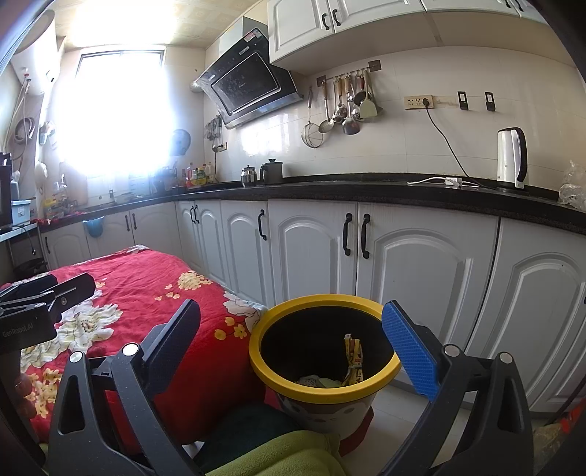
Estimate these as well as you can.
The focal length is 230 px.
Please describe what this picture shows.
The picture shows a kitchen with pale panelled cabinets beneath a long dark countertop, a table with a red floral covering, an open bin with a yellow rim, and black gripper parts at the lower edges.

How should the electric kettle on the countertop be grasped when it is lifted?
By its black handle, keeping it upright.

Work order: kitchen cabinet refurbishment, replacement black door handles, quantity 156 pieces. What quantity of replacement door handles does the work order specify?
The work order specifies 156 pieces.

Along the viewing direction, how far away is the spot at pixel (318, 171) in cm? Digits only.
135.0

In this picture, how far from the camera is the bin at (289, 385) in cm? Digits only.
25.2

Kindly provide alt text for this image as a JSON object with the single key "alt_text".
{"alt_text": "Kitchen with pale cabinets, a dark countertop, hanging utensils and a bright window, seen from beside a red floral tablecloth."}

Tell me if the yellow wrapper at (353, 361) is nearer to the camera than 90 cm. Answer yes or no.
Yes

